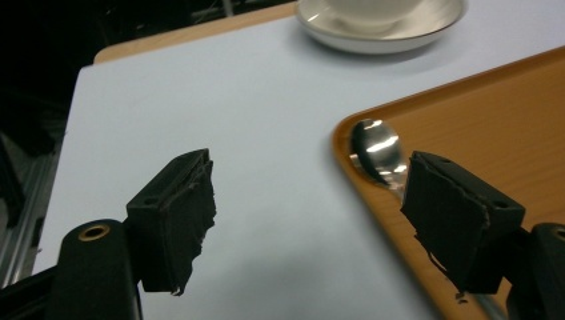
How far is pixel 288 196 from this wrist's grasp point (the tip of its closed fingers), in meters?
0.089

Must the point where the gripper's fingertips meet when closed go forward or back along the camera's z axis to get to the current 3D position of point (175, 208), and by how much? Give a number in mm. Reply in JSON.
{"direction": "back", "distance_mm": 42}

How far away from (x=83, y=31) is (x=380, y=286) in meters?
1.428

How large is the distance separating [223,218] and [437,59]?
26.5 cm

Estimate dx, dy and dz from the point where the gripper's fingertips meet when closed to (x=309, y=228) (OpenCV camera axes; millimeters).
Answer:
(8, 36, 69)

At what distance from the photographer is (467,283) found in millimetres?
74

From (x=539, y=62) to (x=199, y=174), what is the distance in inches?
12.81

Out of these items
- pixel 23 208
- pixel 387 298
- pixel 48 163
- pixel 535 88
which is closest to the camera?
pixel 387 298

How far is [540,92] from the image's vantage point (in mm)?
243

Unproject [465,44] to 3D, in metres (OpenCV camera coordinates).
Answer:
(0.197, -0.125, 0.309)

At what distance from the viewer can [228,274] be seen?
0.553 feet

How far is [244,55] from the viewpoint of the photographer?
1.106 feet

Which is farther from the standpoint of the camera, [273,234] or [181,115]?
[181,115]

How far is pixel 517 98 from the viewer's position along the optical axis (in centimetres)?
24.1

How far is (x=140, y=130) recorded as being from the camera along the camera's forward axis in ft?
0.870

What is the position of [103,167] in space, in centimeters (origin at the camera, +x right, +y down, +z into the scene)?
(-14.8, 0.6, 23.7)

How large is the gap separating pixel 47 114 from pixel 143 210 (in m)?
1.467

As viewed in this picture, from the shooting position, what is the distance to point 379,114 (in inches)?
9.21

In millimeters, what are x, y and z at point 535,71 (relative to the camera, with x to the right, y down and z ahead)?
(229, -81, 260)

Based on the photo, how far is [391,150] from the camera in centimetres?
19.9

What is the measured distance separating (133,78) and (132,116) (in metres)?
0.074

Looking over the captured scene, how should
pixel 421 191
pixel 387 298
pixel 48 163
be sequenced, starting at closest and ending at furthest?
pixel 421 191 → pixel 387 298 → pixel 48 163

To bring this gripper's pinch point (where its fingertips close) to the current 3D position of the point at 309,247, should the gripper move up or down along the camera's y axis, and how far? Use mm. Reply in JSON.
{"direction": "down", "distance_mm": 45}

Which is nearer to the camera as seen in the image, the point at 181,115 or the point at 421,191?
the point at 421,191

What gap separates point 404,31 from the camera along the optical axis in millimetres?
324

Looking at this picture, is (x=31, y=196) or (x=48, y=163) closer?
(x=31, y=196)

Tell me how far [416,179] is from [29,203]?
1.424m
